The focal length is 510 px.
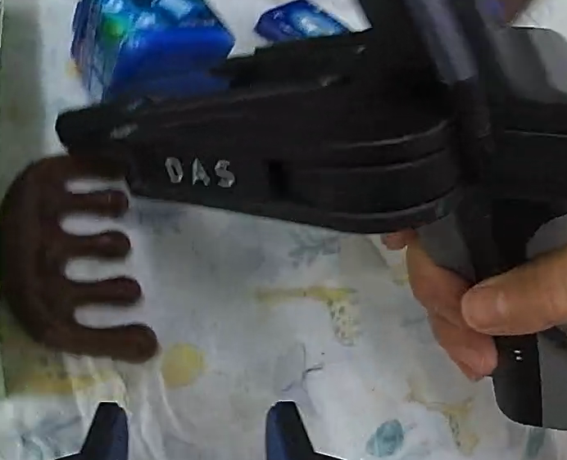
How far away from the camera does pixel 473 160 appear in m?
0.10

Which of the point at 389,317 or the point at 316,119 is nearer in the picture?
the point at 316,119

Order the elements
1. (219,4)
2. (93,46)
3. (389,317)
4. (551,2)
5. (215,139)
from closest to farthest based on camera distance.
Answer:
(215,139), (93,46), (389,317), (219,4), (551,2)

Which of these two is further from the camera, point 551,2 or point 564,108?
point 551,2

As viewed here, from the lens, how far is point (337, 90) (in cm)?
10.8

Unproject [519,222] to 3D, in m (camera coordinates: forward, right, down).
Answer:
(0.115, 0.058, -0.003)

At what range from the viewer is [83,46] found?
214 millimetres

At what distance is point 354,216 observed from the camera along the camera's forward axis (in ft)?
0.33

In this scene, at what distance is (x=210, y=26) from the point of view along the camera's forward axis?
0.21m

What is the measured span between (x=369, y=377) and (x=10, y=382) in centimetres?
15.1

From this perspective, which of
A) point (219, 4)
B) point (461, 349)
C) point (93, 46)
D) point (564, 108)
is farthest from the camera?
point (219, 4)

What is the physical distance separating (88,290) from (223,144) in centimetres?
9.8

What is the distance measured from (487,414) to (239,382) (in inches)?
5.79

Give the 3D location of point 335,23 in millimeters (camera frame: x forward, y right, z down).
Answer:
(323, 39, -140)

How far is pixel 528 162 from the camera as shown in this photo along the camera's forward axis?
3.70 inches

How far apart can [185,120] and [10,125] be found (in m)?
0.12

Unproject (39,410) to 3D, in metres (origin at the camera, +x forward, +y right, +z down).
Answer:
(0.147, -0.081, 0.060)

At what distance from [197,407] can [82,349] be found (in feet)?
0.15

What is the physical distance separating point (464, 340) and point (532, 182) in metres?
0.07

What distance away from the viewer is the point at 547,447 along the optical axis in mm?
262

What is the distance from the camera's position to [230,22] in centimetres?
30.2

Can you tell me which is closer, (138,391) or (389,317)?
(138,391)

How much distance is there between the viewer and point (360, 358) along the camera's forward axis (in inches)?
8.76
